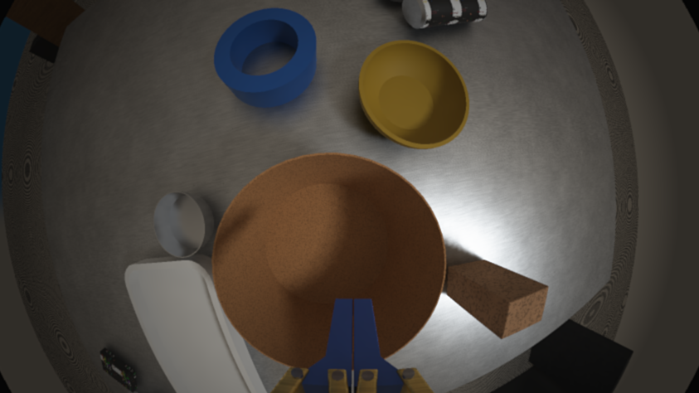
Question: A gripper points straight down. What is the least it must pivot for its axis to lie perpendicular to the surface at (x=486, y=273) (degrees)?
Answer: 90

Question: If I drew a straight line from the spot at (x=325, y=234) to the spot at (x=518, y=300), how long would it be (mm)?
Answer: 214

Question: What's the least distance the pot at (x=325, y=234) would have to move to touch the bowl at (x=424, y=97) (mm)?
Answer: 50

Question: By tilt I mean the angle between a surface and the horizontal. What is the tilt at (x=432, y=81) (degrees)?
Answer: 38

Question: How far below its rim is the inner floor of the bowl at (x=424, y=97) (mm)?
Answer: 38

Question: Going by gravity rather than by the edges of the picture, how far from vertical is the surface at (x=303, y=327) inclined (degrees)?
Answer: 10

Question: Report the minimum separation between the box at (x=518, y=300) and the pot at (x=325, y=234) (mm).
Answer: 73

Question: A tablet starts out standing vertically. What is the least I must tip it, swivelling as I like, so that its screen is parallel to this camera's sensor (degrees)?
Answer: 83

